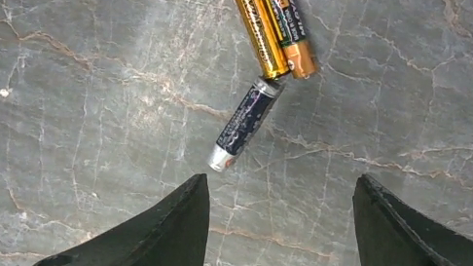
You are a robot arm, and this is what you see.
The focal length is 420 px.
<question>By how much should the gripper move forward to bring its tips level with the dark battery? Tell me briefly.</question>
<answer>Approximately 2.6 centimetres.</answer>
<question>Which way must you shift to be aligned with the dark battery: left or right? Tell me briefly.</question>
<answer>I'm going with left.</answer>
